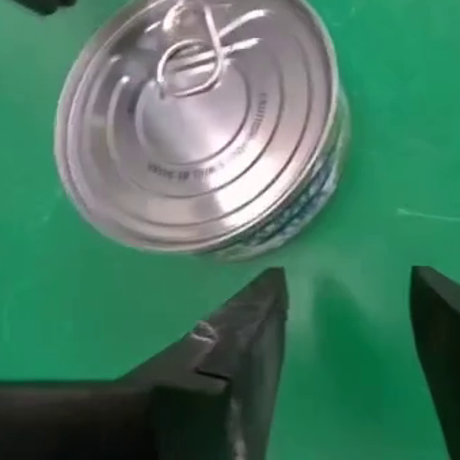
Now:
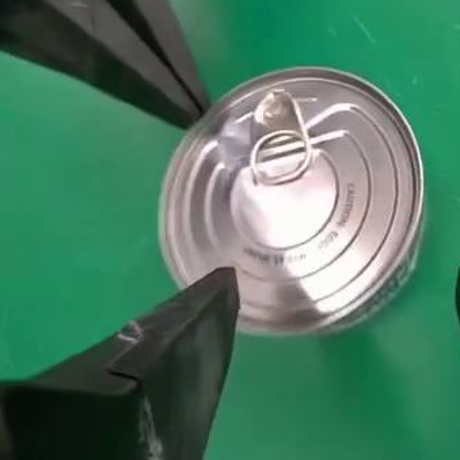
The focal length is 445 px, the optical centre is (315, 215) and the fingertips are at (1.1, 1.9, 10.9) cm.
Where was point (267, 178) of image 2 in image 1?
[175, 90]
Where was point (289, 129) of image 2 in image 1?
[200, 38]
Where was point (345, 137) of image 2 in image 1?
[259, 46]
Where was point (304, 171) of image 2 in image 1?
[214, 82]
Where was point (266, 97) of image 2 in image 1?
[177, 3]
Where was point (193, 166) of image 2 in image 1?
[95, 78]
